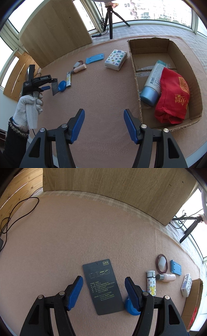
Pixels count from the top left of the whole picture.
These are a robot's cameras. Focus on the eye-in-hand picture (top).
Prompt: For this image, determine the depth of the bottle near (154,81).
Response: Approximately 6.3 inches.

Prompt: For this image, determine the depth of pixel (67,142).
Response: Approximately 2.2 inches.

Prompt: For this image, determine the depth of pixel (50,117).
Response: Approximately 10.8 inches.

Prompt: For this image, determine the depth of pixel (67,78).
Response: Approximately 12.3 inches.

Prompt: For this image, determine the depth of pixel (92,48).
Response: Approximately 14.2 inches.

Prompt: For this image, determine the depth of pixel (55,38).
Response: Approximately 13.9 inches.

